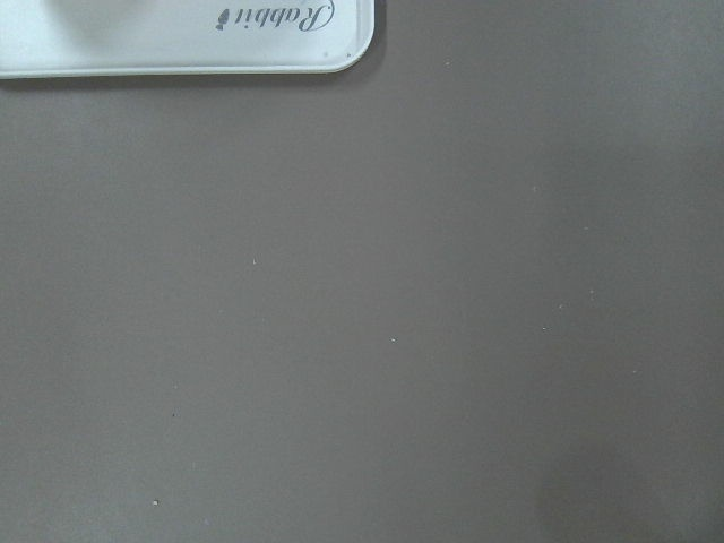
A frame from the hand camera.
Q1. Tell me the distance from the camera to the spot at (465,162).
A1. 385 millimetres.

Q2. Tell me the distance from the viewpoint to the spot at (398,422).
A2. 372 millimetres.

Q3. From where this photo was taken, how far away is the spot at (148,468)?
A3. 370 millimetres.

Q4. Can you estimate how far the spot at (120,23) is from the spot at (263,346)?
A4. 263 millimetres.

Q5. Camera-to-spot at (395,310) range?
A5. 378 millimetres.

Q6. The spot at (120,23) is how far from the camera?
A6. 390 millimetres.

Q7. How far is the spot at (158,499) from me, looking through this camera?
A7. 369 millimetres.

